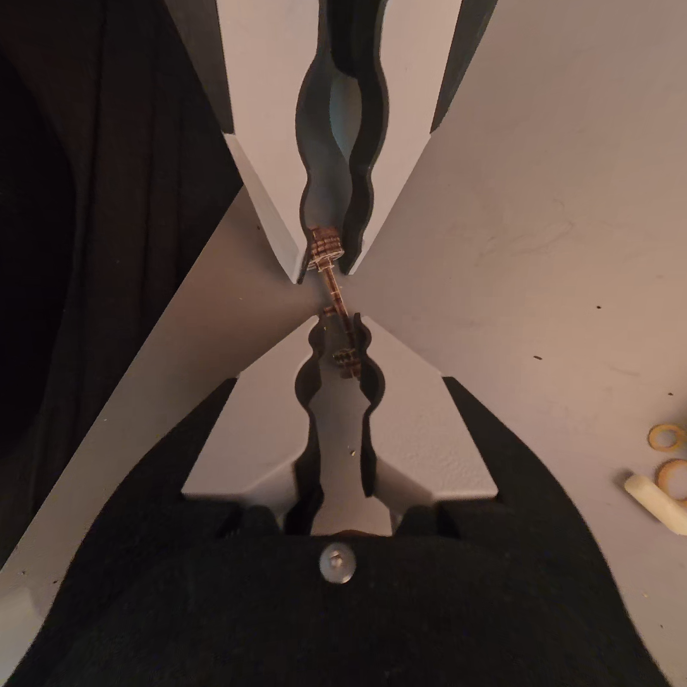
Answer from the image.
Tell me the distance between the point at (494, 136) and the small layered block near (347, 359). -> 124 millimetres
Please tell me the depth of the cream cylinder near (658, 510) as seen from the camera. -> 134 millimetres
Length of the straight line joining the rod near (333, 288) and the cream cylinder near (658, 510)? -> 170 millimetres
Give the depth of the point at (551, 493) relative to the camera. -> 64 millimetres
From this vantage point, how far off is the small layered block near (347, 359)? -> 152 millimetres
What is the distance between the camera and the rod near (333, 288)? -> 144 millimetres
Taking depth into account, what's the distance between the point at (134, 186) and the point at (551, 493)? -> 223 millimetres
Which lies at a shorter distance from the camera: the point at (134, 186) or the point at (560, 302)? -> The point at (560, 302)
